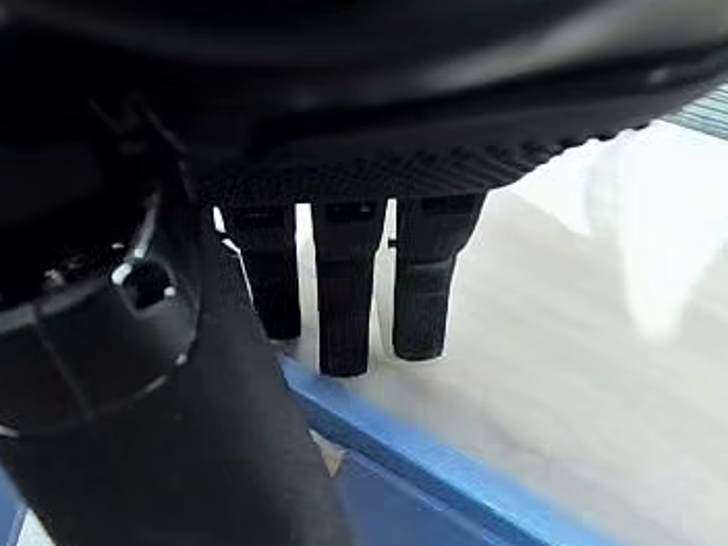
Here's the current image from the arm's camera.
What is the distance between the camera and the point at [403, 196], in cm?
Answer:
7.7 centimetres from the camera.
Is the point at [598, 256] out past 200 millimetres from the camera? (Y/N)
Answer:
N.
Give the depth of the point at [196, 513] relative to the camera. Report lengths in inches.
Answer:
Roughly 2.4 inches from the viewpoint.
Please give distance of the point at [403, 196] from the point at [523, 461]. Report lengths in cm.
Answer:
It's about 9.7 centimetres.
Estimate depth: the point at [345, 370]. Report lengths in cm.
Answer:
Approximately 15.5 centimetres.
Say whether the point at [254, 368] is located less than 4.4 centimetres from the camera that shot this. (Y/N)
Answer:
N.
